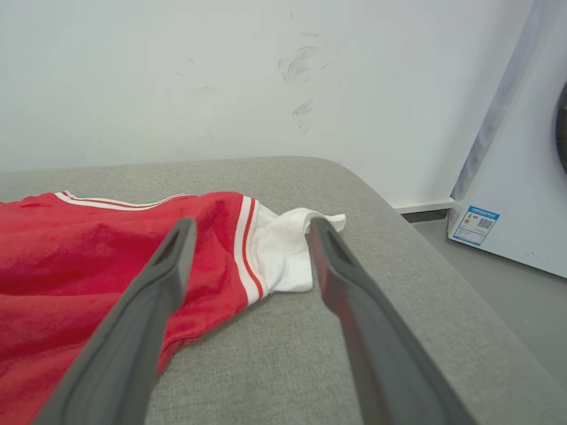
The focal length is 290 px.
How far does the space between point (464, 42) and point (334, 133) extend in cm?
35.2

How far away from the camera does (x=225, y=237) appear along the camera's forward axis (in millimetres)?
246

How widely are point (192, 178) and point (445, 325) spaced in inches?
12.49

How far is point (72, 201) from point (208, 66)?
38.8cm

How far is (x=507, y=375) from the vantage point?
0.704 feet

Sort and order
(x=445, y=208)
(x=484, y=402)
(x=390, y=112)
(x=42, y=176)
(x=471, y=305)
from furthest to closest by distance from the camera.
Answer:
(x=445, y=208)
(x=390, y=112)
(x=42, y=176)
(x=471, y=305)
(x=484, y=402)

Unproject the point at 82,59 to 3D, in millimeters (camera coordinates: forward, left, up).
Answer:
(475, 362, 279)

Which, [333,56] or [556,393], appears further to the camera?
[333,56]

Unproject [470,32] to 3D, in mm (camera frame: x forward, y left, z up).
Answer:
(679, -420, 407)

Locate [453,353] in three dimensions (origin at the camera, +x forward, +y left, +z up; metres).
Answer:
(0.221, -0.122, -0.102)

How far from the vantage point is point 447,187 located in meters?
0.947

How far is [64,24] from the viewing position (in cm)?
44.0

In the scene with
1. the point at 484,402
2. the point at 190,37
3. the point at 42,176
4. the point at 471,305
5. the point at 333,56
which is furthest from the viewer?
the point at 333,56

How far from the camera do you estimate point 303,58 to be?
59.9cm

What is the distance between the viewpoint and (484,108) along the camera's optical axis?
817 millimetres

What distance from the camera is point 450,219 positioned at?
36.45 inches

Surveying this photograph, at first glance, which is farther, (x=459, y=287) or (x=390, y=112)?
(x=390, y=112)

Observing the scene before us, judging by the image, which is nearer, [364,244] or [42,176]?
[364,244]

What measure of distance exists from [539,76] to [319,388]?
0.765 meters

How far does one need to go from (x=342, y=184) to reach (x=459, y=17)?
0.541 meters

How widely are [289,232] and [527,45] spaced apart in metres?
0.833

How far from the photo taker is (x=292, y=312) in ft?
0.742

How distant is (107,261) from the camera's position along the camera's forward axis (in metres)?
0.208
